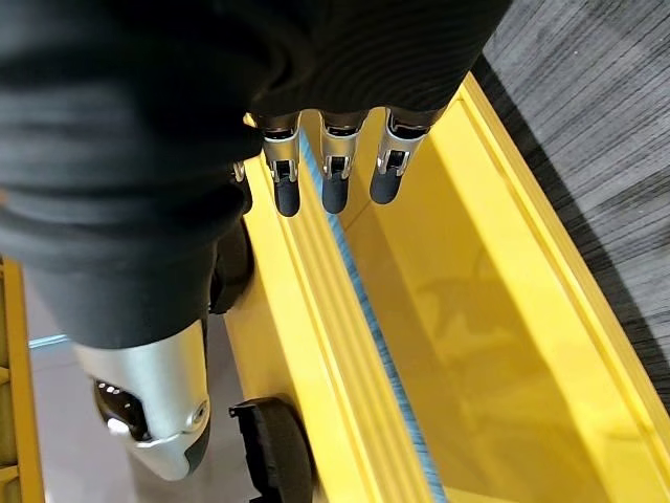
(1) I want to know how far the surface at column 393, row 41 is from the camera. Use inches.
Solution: 2.6
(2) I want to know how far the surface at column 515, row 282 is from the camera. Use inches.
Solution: 17.9
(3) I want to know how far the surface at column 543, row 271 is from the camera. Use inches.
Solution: 16.2
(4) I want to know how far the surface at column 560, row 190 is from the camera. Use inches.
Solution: 22.4
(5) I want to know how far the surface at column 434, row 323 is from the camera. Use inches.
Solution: 25.2
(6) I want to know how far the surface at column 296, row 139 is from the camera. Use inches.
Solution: 5.6
